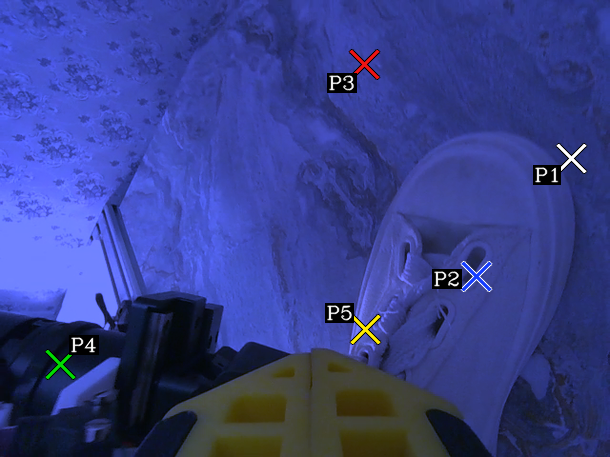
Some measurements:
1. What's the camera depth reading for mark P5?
around 191 millimetres
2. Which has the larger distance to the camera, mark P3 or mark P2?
mark P3
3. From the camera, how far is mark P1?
around 194 millimetres
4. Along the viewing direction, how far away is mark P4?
around 152 millimetres
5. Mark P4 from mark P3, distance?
around 283 millimetres
